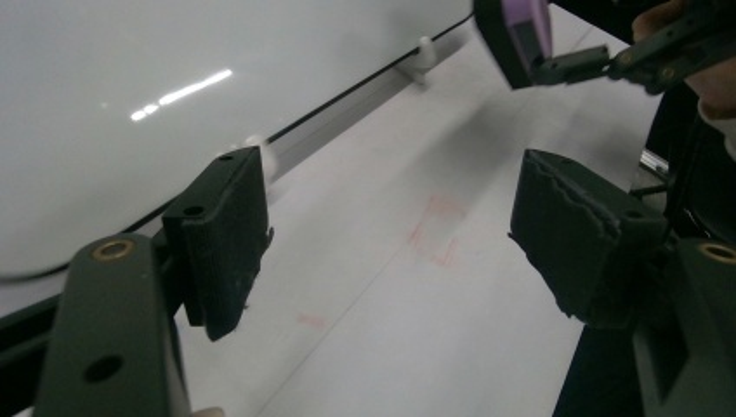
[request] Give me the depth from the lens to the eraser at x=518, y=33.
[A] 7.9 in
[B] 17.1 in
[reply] [A] 7.9 in
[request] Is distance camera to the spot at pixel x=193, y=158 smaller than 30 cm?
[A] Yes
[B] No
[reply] [A] Yes
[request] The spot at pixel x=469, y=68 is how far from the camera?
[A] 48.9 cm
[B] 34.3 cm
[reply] [B] 34.3 cm
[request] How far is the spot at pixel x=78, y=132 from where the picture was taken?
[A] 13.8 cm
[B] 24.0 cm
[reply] [A] 13.8 cm
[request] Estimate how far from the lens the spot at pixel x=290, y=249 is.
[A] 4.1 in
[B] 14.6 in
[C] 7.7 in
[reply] [C] 7.7 in
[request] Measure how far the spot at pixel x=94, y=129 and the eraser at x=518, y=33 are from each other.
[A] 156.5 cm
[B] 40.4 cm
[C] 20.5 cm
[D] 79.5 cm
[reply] [C] 20.5 cm
